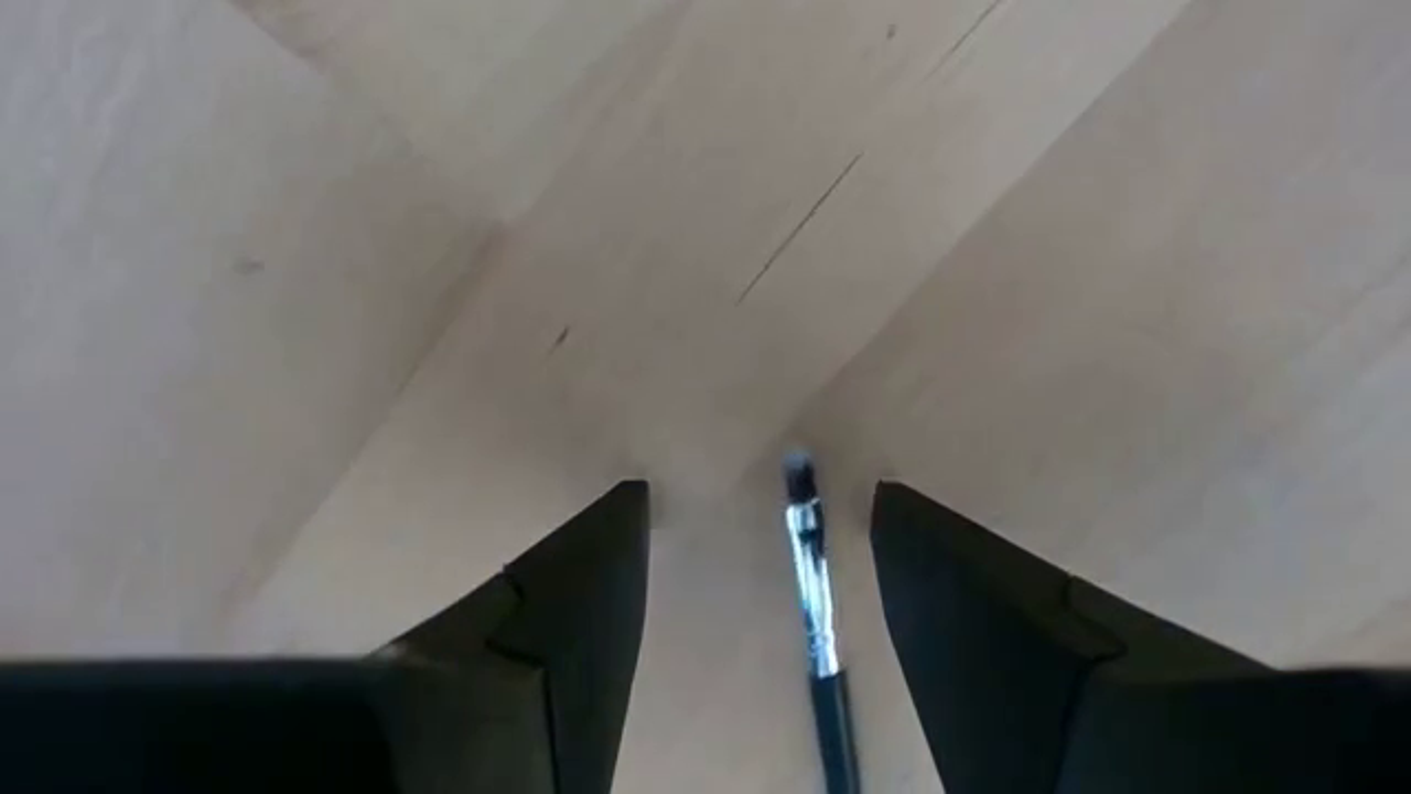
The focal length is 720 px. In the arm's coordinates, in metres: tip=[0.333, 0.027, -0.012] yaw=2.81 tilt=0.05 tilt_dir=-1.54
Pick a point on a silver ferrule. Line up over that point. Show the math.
Silver ferrule: at (814, 596)
Spot straight below the gripper: (771, 510)
Error right in the picture ≈ 0.007 m
Error up in the picture ≈ -0.015 m
Picture right, in the arm's axes = (cos(yaw), sin(yaw)) = (cos(2.81), sin(2.81)) = (-0.946, 0.326)
Picture up, in the arm's axes = (-sin(yaw), cos(yaw)) = (-0.326, -0.946)
Move = error right × picture right + error up × picture up = 0.007 × (-0.946, 0.326) + (-0.015) × (-0.326, -0.946) = (-0.002, 0.016) m
New position = tip + move = (0.333, 0.027) + (-0.002, 0.016) = (0.331, 0.043) m
Distance to move = √((-0.002)² + 0.016²) = 0.016 m
Already lined up (within 0.02 m)? 0.016 < 0.02, so yes
